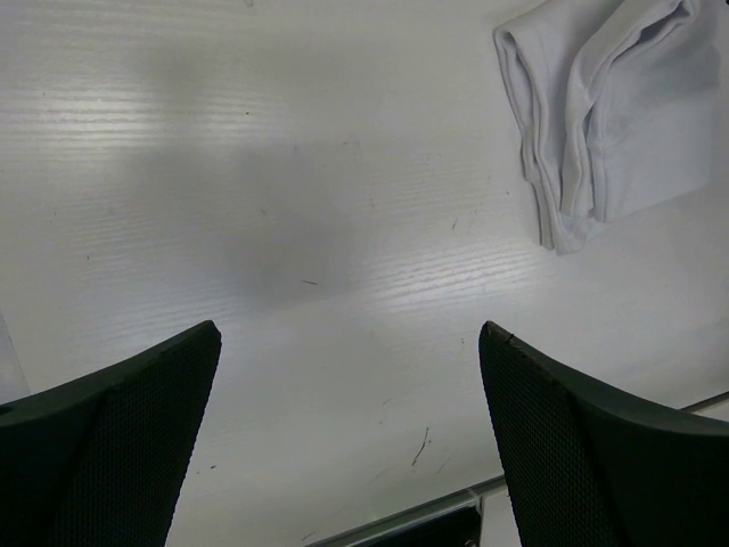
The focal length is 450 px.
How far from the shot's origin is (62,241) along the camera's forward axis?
24.2 cm

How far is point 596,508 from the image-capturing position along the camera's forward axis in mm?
72

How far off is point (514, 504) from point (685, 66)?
1.223ft

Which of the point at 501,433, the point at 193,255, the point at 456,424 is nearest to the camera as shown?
the point at 501,433

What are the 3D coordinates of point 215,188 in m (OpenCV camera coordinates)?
(-0.087, -0.052, 0.262)

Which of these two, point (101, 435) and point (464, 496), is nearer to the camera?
point (101, 435)

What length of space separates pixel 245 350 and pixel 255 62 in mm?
179

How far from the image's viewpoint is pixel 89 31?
217 mm

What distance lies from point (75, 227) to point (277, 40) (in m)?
0.15

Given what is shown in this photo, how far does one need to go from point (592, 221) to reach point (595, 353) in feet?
0.46

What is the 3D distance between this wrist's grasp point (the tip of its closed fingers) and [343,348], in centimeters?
18.5

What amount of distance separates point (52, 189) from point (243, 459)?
0.22m

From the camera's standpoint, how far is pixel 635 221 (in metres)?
0.40

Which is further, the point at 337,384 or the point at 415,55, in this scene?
the point at 337,384

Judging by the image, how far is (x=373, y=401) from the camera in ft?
1.17

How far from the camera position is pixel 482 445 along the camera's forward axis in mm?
423

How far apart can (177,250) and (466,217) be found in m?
0.20

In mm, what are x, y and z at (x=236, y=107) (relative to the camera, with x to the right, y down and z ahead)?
(-72, -96, 251)

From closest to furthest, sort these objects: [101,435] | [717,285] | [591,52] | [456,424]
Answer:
[101,435]
[591,52]
[456,424]
[717,285]

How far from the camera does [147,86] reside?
232mm

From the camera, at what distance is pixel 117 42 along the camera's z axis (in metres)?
0.22

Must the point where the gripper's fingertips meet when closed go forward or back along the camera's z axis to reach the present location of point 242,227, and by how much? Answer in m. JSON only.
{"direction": "forward", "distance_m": 0.125}

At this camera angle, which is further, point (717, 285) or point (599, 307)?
point (717, 285)

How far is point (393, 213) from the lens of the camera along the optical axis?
309 mm

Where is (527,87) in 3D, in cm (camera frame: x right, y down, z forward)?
(11.6, -13.5, 31.4)

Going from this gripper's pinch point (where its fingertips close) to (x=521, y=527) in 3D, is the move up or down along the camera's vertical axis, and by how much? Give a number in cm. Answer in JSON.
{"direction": "down", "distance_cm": 4.4}

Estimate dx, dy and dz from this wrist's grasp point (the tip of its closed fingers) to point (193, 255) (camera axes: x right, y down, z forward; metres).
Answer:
(-0.097, -0.030, 0.120)
